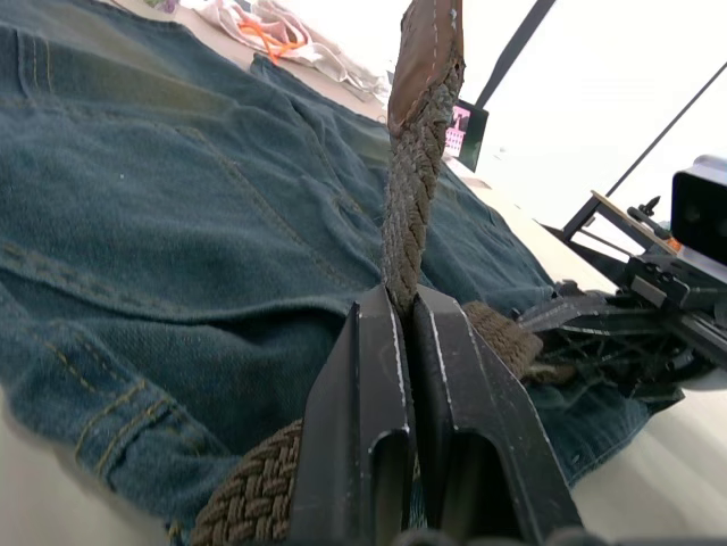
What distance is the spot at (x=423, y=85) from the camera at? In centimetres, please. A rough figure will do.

9

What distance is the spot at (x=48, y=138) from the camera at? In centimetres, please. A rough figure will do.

19

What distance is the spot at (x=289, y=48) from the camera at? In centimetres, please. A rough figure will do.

61

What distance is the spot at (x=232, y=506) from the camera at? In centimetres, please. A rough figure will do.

8

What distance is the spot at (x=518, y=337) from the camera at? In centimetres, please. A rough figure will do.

18

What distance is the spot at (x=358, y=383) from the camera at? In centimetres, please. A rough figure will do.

6

